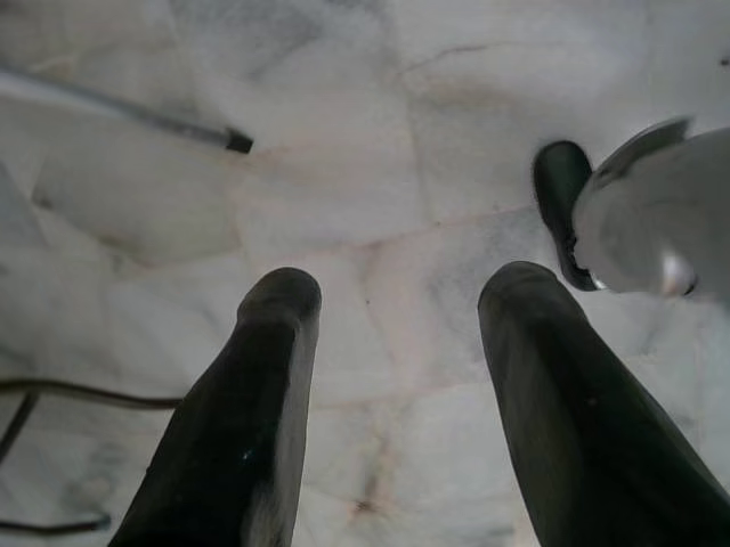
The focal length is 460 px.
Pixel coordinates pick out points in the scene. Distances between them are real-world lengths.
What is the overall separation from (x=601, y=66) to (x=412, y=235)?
0.294 m

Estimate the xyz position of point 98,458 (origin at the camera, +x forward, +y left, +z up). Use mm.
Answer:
(841, 500, -339)

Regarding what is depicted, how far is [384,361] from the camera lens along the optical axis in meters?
0.677

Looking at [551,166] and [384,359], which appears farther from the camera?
[384,359]

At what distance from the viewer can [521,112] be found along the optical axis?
543 mm

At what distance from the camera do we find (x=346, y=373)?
0.686 meters

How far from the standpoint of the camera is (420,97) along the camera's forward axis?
54.8cm

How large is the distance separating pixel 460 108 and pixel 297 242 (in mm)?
272

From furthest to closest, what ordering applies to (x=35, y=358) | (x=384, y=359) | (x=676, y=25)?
(x=35, y=358) → (x=384, y=359) → (x=676, y=25)

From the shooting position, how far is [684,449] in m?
0.077

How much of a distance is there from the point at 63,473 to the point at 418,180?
86.5cm

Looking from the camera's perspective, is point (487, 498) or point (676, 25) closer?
point (676, 25)

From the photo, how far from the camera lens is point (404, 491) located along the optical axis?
2.514ft

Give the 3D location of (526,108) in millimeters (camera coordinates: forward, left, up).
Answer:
(542, -192, 202)

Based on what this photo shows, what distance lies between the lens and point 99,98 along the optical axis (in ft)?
1.477

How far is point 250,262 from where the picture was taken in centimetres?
64.6

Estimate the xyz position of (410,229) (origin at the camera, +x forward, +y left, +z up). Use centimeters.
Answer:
(60.4, -5.8, 6.3)

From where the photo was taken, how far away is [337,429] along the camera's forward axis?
72.4 centimetres

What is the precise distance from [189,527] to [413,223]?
0.546m

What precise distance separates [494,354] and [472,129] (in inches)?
20.10

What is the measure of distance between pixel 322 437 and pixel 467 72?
57.1 cm

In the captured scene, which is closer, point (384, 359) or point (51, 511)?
point (384, 359)

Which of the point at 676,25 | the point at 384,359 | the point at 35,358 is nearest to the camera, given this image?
the point at 676,25
